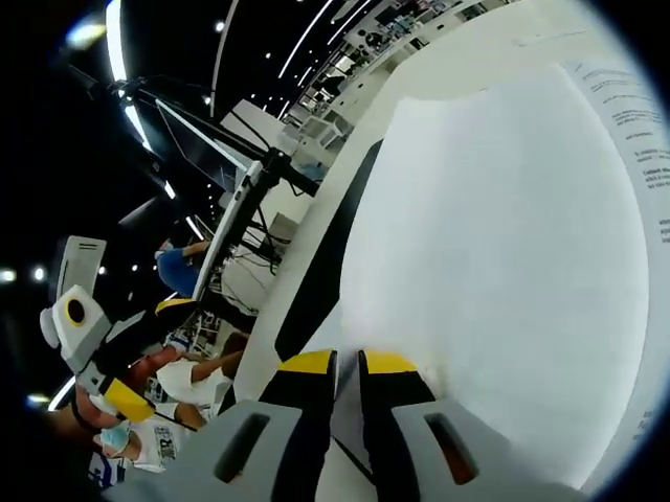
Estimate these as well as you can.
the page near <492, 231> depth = 9 cm
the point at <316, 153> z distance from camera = 315 cm
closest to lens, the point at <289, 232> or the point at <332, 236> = the point at <332, 236>
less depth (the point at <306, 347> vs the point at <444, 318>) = the point at <444, 318>
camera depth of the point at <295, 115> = 427 cm
